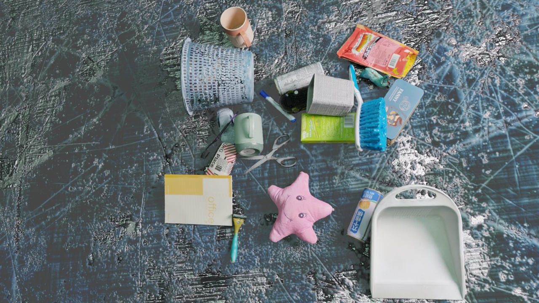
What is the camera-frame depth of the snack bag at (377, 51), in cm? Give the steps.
Edges: (347, 39), (411, 67)
True size across the view ≈ 20.4 cm
Size in the image = √((411 − 347)² + (67 − 39)²) = 70 px
Focal length ≈ 390 px
Distance = focal length × true size ÷ size in the image = 390 × 20.4 ÷ 70 = 113.7 cm
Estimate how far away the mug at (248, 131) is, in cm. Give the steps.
Edges: (248, 112), (248, 156)
True size across the view ≈ 12.5 cm
Size in the image = 156 − 112 = 44 px
Distance = focal length × true size ÷ size in the image = 390 × 12.5 ÷ 44 = 110.8 cm
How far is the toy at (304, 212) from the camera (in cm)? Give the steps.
Edges: (302, 171), (302, 239)
True size across the view ≈ 18.3 cm
Size in the image = 239 − 171 = 68 px
Distance = focal length × true size ÷ size in the image = 390 × 18.3 ÷ 68 = 105.0 cm
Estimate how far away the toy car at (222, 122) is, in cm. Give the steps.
Edges: (225, 107), (226, 142)
True size across the view ≈ 10.5 cm
Size in the image = √((226 − 225)² + (142 − 107)²) = 35 px
Distance = focal length × true size ÷ size in the image = 390 × 10.5 ÷ 35 = 117.0 cm
